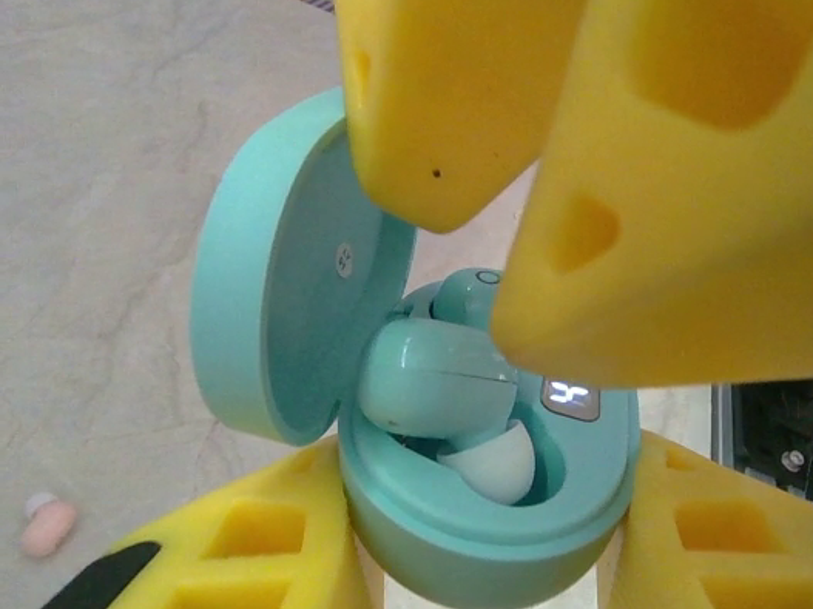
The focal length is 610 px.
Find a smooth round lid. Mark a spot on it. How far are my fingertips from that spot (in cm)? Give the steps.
Where the fingertips would meet: at (490, 476), depth ≈ 9.3 cm
Smooth round lid: at (303, 264), depth ≈ 6.7 cm
Forward = object depth - fingertip depth = 6.7 - 9.3 = -2.6 cm
Right of the fingertips ≈ -2.1 cm
Down from the fingertips ≈ -3.3 cm
Total distance = √(forward² + right² + down²) = √((-2.6)² + (-2.1)² + (-3.3)²) = 4.7 cm
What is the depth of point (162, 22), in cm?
57.3
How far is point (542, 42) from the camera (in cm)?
6.5
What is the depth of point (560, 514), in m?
0.07
